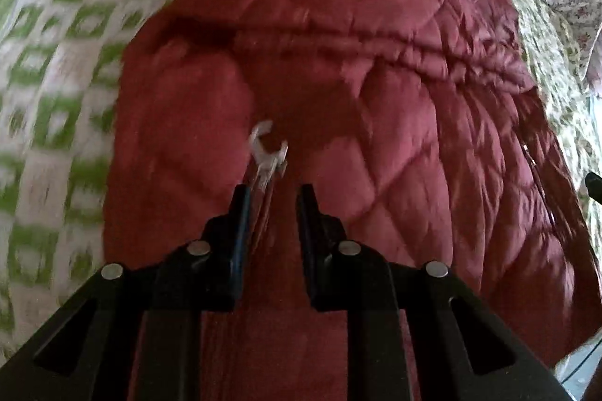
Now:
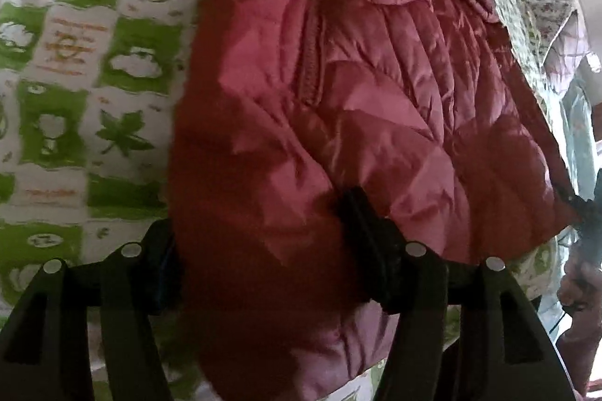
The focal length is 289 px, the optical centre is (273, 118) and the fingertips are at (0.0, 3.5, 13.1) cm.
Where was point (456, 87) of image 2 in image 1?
[456, 260]
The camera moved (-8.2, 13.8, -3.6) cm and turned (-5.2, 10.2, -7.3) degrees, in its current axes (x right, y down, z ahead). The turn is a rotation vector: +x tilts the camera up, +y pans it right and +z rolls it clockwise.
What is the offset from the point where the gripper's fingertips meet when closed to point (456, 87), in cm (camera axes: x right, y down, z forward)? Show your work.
Same point in image 1: (456, 260)
Lens distortion: too large to triangulate
Depth by eye ≈ 24.1 cm
Right of the camera ≈ 17.9 cm
Down from the camera ≈ -3.1 cm
Offset = (right, down, depth) − fingertips = (17.9, -3.1, 24.1) − (0.0, 3.5, 13.1) = (17.9, -6.6, 11.0) cm
Between the fingers? no
